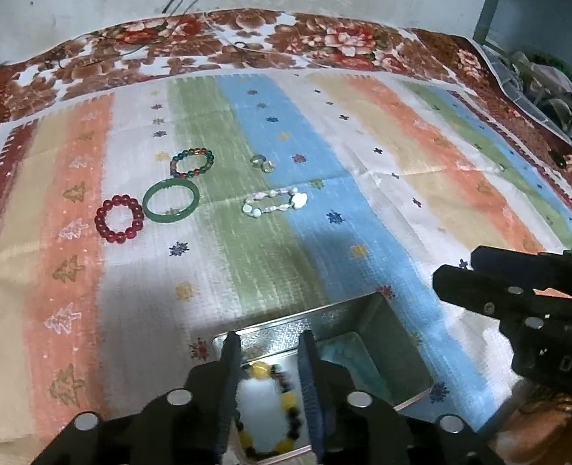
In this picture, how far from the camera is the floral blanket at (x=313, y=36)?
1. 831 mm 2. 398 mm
1
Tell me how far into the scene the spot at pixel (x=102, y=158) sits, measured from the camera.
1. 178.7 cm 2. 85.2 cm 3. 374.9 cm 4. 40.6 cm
4
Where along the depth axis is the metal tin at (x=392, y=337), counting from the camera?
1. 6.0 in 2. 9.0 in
2
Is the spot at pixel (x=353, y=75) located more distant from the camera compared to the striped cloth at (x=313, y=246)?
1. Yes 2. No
1
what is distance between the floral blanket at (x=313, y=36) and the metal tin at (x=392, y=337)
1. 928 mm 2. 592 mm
1
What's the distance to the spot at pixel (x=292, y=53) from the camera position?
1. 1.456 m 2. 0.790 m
2
